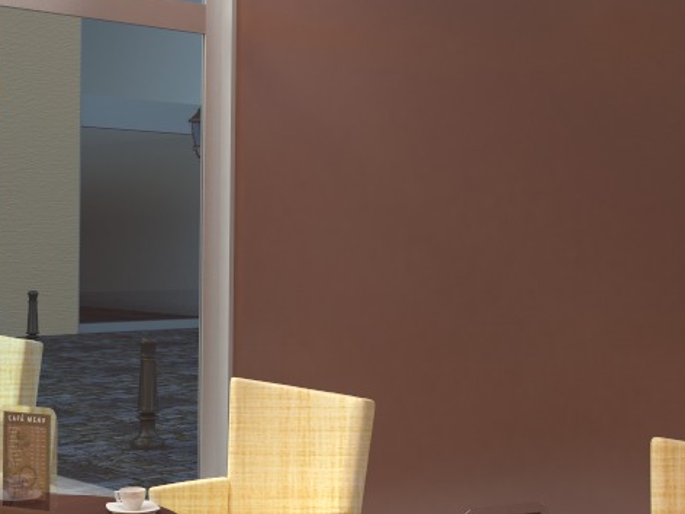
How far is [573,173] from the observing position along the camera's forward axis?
4.80 m

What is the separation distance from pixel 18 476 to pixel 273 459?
3.37 ft

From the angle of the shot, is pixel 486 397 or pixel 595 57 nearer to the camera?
pixel 595 57

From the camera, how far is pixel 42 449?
3671 millimetres

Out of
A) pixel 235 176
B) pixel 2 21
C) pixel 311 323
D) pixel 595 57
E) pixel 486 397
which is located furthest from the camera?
pixel 235 176

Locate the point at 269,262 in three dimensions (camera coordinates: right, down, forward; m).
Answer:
(-0.35, 0.02, 6.11)

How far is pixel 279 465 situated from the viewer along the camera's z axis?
4.44 meters

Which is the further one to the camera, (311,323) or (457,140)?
(311,323)

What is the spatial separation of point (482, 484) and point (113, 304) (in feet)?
6.28

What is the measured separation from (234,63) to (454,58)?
1.43m

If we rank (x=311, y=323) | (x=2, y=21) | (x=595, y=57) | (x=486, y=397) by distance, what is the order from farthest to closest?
(x=311, y=323) > (x=2, y=21) > (x=486, y=397) > (x=595, y=57)

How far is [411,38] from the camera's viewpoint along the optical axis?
5435mm

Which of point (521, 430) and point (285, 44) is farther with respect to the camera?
point (285, 44)

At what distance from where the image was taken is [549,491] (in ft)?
16.1

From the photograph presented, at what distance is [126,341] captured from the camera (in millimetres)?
5985

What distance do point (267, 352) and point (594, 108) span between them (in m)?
2.13

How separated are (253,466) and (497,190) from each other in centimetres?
149

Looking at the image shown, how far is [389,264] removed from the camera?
5535 mm

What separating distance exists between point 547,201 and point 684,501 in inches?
71.9

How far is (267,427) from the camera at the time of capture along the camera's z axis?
4.47 metres

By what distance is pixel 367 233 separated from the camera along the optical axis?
5631 millimetres

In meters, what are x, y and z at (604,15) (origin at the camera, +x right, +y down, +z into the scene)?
(0.94, -0.87, 4.69)

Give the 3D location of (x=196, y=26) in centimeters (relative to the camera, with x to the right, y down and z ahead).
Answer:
(-71, -112, 622)
